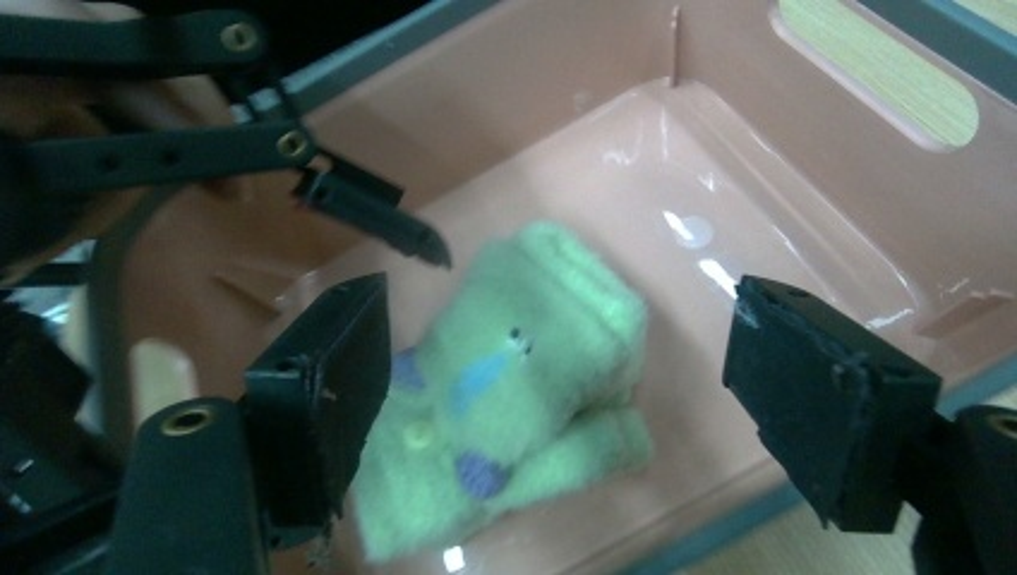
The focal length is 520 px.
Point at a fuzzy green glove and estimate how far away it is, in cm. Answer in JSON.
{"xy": [507, 425], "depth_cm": 16.1}
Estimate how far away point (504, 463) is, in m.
0.160
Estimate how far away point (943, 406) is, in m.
0.101
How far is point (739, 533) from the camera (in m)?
0.101
